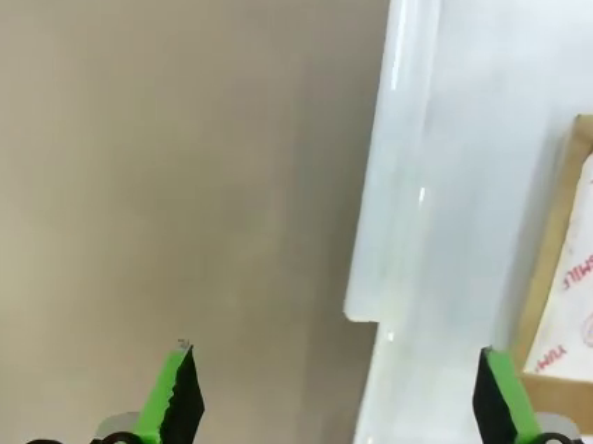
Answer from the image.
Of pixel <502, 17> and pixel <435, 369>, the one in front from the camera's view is pixel <502, 17>.
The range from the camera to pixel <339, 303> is twenty-three centimetres.
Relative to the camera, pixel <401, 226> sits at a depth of nineteen centimetres.
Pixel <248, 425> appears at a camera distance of twenty-six centimetres.
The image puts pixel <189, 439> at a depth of thirteen centimetres.
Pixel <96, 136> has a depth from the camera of twenty-three centimetres.
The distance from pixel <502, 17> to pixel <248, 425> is twenty-three centimetres.
